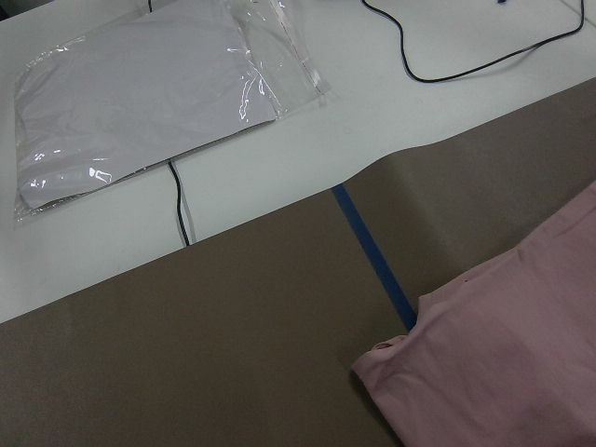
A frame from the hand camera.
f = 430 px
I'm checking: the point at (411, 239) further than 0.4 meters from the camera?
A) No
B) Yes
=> A)
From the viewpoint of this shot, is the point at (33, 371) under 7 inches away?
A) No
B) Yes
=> A)
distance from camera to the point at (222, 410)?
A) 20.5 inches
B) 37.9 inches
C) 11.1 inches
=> C)
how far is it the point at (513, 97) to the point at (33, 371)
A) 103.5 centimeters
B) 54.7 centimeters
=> B)
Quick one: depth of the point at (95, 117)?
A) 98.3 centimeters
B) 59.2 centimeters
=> B)
